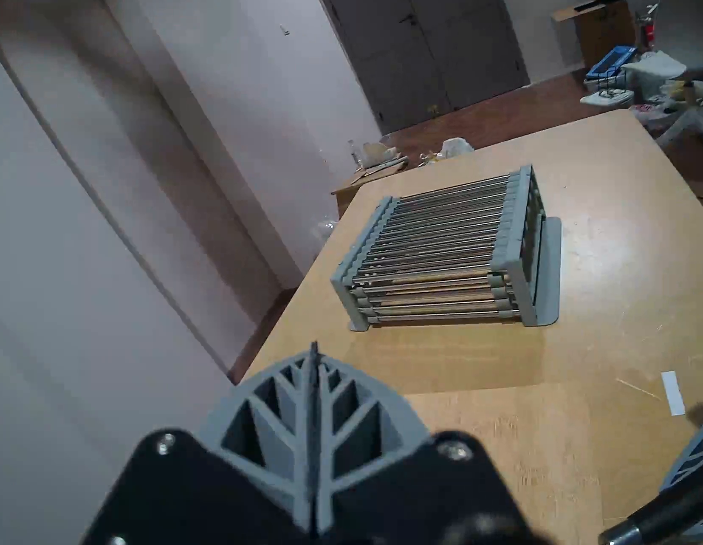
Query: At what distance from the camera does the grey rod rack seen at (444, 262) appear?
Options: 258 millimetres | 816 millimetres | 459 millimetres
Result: 459 millimetres
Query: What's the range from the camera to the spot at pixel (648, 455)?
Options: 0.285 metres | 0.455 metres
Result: 0.285 metres
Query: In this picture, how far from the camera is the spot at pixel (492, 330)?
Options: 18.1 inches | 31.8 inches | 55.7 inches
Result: 18.1 inches
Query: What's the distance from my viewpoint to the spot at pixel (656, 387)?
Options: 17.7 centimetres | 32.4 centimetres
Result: 32.4 centimetres
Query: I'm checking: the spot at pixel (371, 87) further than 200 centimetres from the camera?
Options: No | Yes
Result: Yes
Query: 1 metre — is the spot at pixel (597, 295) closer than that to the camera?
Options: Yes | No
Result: Yes
